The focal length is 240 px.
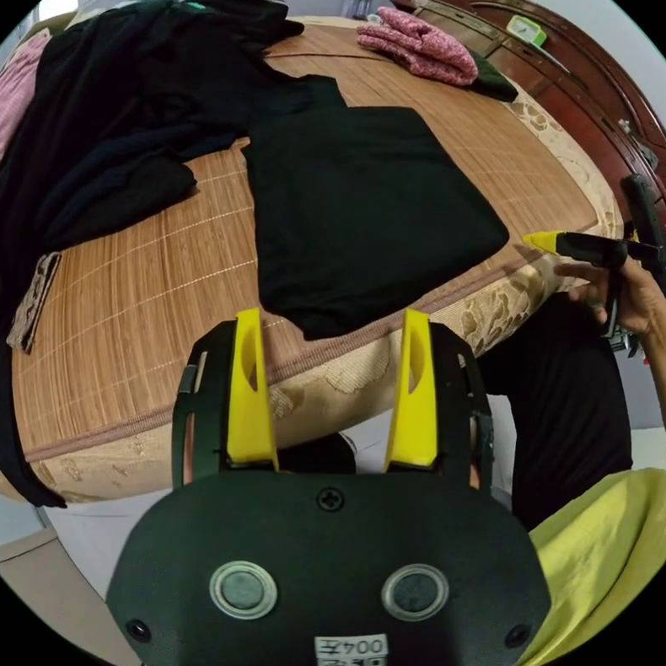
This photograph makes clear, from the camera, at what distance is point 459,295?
0.894ft

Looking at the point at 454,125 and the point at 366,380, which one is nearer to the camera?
the point at 366,380

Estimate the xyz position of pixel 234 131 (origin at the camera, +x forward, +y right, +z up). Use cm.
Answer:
(27.0, -15.6, 31.6)

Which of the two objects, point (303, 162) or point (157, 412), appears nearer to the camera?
point (157, 412)

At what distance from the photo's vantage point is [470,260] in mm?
264

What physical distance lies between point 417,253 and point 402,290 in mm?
47

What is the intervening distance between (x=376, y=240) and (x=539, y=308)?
38.1 centimetres

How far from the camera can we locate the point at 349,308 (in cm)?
22.3

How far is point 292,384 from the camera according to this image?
0.734ft

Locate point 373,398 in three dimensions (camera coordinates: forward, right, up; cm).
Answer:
(25.2, 4.3, -7.1)

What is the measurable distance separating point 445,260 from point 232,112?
1.320ft

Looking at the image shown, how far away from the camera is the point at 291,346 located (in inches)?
9.05

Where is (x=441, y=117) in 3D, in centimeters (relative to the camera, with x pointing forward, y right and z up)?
(39.3, 27.0, 51.7)

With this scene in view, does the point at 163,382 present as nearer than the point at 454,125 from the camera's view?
Yes

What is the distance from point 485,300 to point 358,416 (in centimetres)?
22.3

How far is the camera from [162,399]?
0.194m

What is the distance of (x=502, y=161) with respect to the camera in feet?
1.277

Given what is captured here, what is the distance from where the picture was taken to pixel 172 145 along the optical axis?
0.754 feet

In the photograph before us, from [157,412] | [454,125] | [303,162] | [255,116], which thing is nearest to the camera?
[157,412]

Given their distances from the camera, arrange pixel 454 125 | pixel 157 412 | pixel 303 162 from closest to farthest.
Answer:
1. pixel 157 412
2. pixel 303 162
3. pixel 454 125

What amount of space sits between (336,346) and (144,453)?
9.38 inches

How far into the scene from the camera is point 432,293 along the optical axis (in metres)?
0.266

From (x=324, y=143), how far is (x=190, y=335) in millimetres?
275
